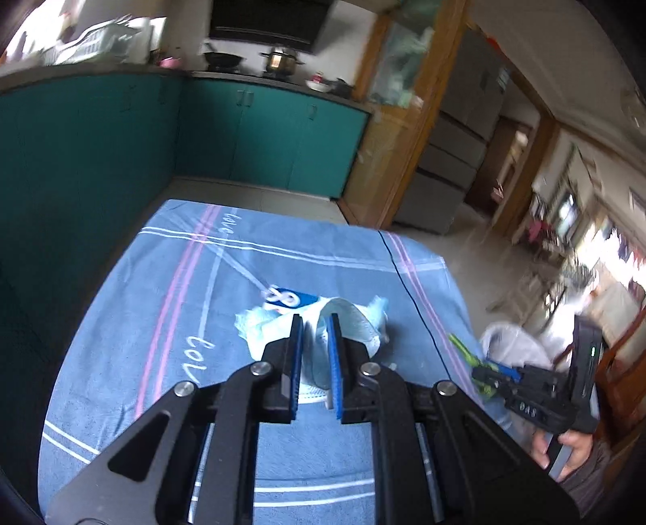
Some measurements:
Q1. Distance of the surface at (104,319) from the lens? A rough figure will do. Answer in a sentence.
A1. Relative to the camera, the surface at (104,319) sits at a depth of 18 cm.

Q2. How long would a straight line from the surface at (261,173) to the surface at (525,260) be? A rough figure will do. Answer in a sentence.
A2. The surface at (261,173) and the surface at (525,260) are 369 cm apart.

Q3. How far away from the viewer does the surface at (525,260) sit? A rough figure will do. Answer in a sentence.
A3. The surface at (525,260) is at a depth of 267 cm.

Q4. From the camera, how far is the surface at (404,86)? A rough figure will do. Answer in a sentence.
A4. From where the picture was taken, the surface at (404,86) is about 114 cm away.

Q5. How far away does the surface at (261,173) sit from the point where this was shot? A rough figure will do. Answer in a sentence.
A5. Measured from the camera, the surface at (261,173) is 165 cm away.

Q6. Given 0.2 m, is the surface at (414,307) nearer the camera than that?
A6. No.

